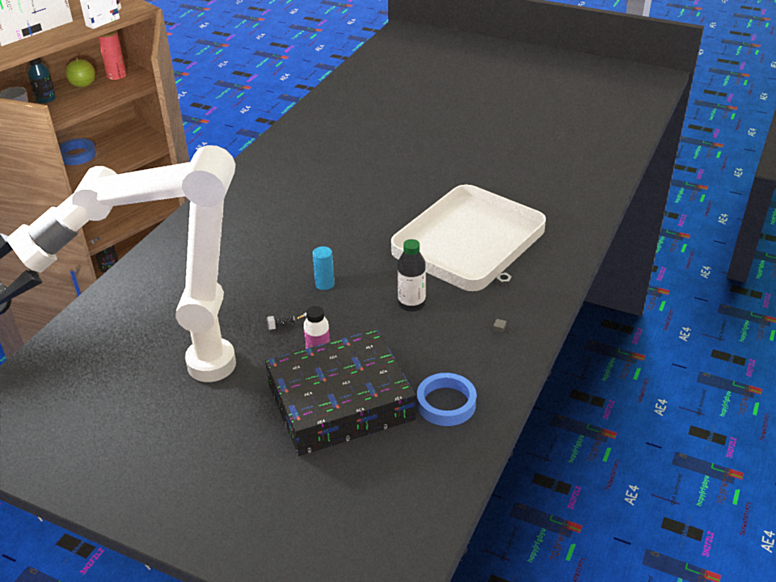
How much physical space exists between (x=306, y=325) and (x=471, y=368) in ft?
0.972

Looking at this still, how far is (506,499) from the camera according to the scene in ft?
8.003

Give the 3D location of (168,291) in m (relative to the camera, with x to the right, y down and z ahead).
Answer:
(-0.425, 0.001, 1.771)

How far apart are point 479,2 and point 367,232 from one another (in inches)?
40.14

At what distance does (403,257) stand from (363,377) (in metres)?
0.263

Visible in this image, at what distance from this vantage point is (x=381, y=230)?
1.912 m

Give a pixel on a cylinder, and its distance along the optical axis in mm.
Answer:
(323, 267), 1729 mm

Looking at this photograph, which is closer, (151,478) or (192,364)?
(151,478)

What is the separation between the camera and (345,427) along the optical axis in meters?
1.447

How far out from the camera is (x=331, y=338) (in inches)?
65.33

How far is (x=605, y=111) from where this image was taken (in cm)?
228.9

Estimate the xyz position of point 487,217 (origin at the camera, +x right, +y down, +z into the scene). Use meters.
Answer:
(0.212, -0.157, 1.939)

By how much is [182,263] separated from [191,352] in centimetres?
30.9

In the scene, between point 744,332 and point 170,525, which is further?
point 744,332

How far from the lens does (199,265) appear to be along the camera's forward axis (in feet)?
4.695

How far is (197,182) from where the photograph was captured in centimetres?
131.8

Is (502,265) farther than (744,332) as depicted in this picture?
No

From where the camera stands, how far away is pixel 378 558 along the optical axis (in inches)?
51.20
